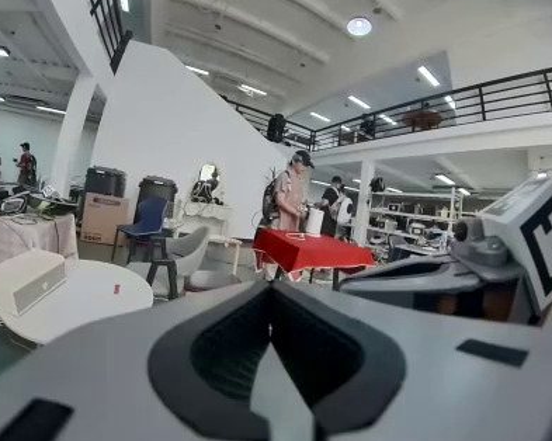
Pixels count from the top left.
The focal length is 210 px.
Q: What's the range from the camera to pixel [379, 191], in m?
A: 4.780 metres
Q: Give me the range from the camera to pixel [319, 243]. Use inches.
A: 68.3 inches
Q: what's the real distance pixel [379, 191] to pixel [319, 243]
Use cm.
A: 380.9 centimetres
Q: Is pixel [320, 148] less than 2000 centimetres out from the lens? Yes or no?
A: yes
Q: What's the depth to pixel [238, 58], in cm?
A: 604.8 centimetres
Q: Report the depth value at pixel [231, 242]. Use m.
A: 1.640 metres
